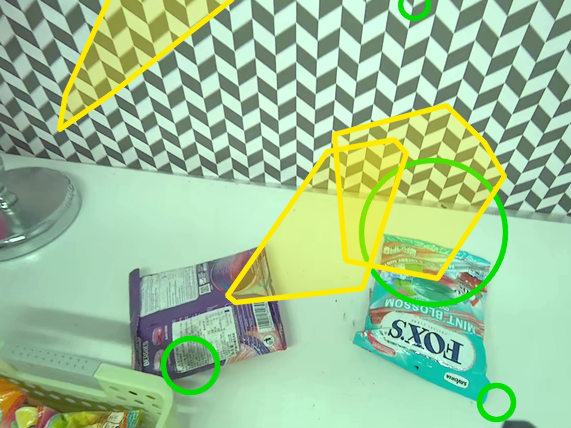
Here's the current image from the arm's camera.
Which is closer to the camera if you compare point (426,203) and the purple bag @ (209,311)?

purple bag @ (209,311)

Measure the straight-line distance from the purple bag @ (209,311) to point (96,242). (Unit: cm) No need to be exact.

21

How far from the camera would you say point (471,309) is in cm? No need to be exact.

38

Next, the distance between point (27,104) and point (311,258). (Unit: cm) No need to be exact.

46

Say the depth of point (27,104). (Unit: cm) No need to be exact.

54

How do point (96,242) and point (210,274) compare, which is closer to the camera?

point (210,274)

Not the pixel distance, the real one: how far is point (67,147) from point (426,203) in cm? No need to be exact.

57

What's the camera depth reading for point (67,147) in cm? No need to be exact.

58

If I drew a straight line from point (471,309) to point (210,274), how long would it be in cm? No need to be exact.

30

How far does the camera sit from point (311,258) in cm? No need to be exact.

46

